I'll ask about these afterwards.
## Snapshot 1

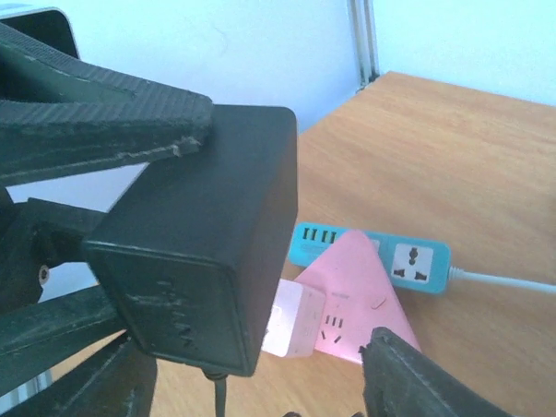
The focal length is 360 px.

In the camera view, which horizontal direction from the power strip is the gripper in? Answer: Left.
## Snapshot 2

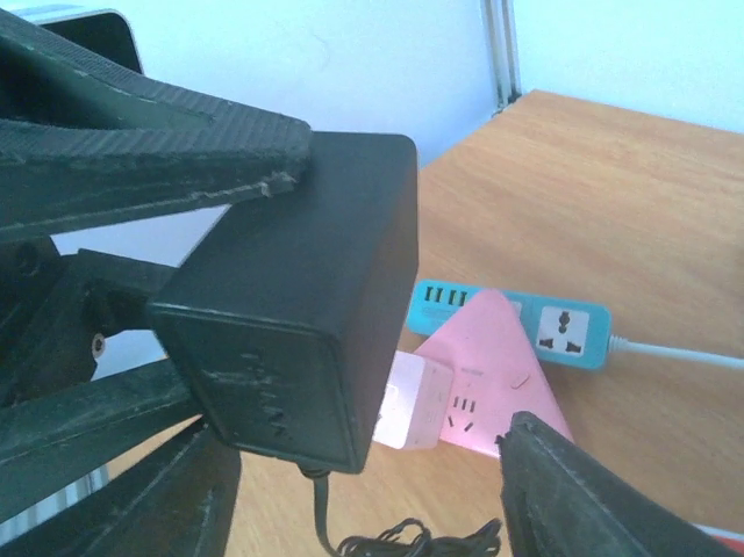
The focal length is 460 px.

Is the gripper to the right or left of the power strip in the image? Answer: Left.
